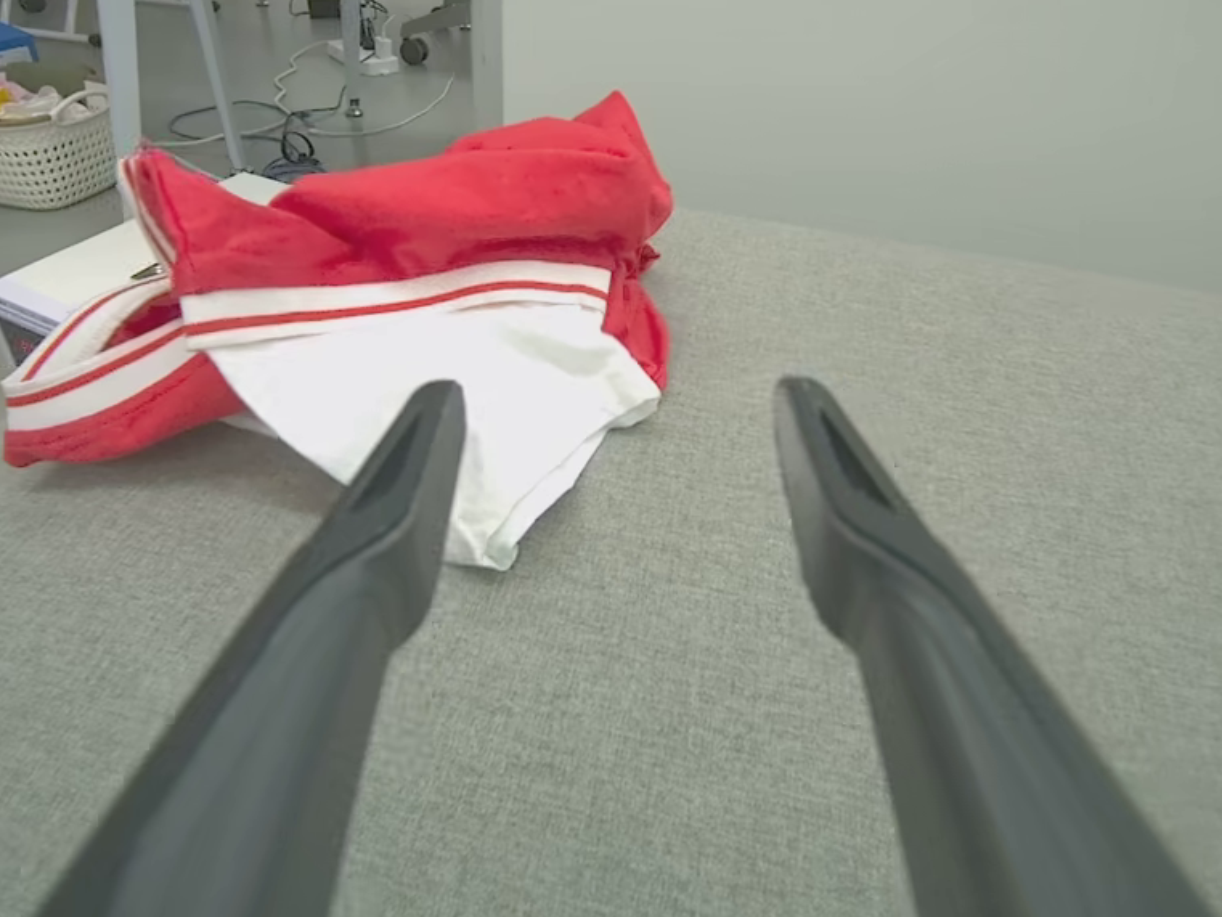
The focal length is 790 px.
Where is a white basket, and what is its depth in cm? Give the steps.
Location: (32, 166)
Edges: (12, 124), (35, 210)
Apparent size = √((35 − 12)² + (210 − 124)²) = 89 px
Real size ≈ 12.8 cm
Distance = focal length × real size / apparent size = 790 × 12.8 / 89 = 113.6 cm
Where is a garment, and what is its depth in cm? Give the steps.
Location: (447, 267)
Edges: (62, 326), (666, 332)
Apparent size = √((666 − 62)² + (332 − 326)²) = 604 px
Real size ≈ 22.8 cm
Distance = focal length × real size / apparent size = 790 × 22.8 / 604 = 29.8 cm
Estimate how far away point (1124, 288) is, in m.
0.419
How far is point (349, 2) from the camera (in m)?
1.522
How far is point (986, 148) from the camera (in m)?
0.638
